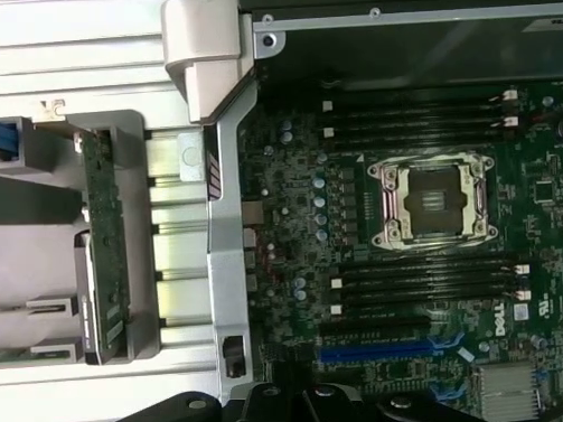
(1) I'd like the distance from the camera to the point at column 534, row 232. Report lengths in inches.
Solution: 14.3 inches.
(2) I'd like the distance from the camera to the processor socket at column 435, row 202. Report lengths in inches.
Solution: 14.1 inches.
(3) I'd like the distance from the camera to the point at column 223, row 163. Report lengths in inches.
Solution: 8.6 inches.
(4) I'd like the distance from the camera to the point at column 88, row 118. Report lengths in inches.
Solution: 14.2 inches.
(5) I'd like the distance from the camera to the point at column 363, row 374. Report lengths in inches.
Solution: 14.0 inches.
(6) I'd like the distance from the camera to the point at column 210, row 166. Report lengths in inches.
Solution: 8.6 inches.
